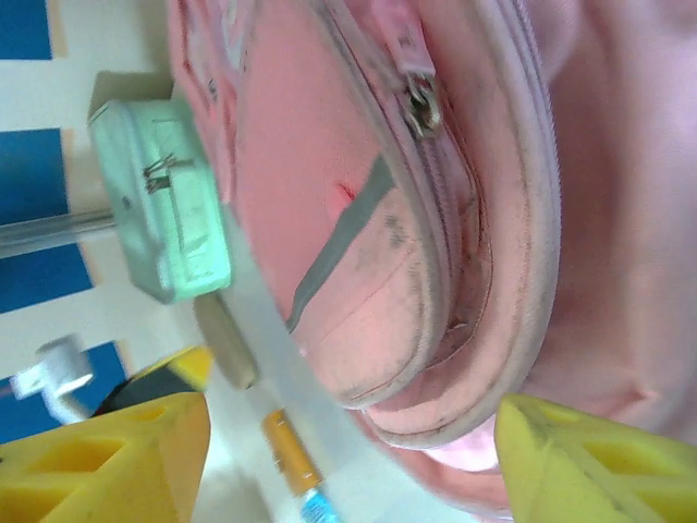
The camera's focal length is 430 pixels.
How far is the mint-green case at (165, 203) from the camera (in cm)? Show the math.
True span ≈ 24.0 cm
Endpoints: (137, 103), (192, 297)
Span in pixels = √((192 − 137)² + (297 − 103)²) = 202 px
Distance from the camera = focal length × true span ÷ span in pixels = 430 × 24.0 ÷ 202 = 51.1 cm
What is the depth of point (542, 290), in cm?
10.4
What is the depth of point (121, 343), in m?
0.785
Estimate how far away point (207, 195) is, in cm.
52.5
